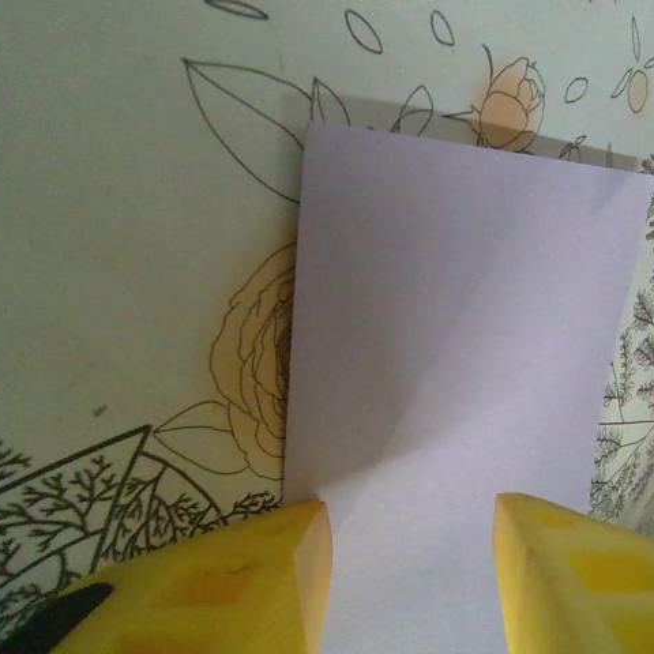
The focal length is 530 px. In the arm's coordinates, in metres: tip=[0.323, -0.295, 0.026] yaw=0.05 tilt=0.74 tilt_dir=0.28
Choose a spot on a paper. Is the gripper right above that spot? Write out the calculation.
Paper: pixel (463, 273)
Where the gripper would land: (383, 503)
Error right in the image ≈ 0.018 m
Error up in the image ≈ 0.041 m
Image right, in the arm's axes = (cos(yaw), sin(yaw)) = (cos(0.05), sin(0.05)) = (0.999, 0.050)
Image up, in the arm's axes = (-sin(yaw), cos(yaw)) = (-0.050, 0.999)
Move = error right * image right + error up * image up = 0.018 * (0.999, 0.050) + 0.041 * (-0.050, 0.999) = (0.016, 0.042) m
Goal = tip + move = (0.323, -0.295) + (0.016, 0.042) = (0.339, -0.253) m
Distance to move = sqrt(0.016^2 + 0.042^2) = 0.045 m
Lined up (within 0.02 m)? 0.045 >= 0.02, so no
